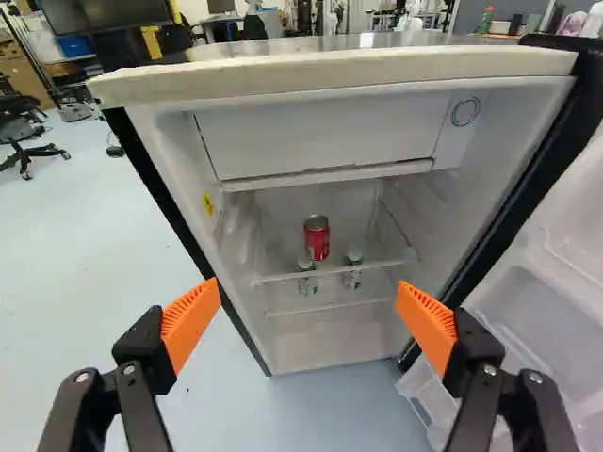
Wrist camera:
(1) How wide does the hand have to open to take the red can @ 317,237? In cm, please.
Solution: 5.6 cm
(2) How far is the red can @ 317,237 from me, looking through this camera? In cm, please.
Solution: 49.8 cm
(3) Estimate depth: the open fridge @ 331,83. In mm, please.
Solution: 196 mm
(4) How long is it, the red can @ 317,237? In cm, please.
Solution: 11.1 cm
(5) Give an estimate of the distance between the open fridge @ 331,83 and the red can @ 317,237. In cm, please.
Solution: 33.3 cm
